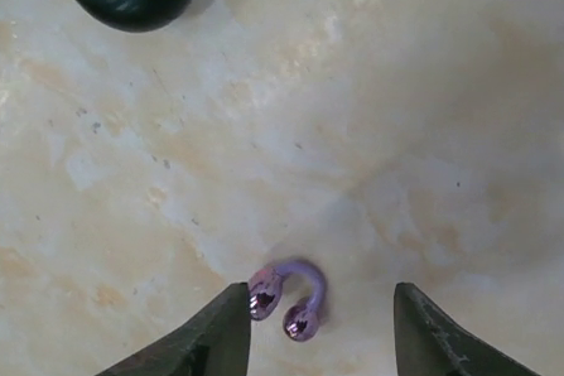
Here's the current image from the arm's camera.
the purple C-shaped earbud distance from fingertips ... 0.05 m.
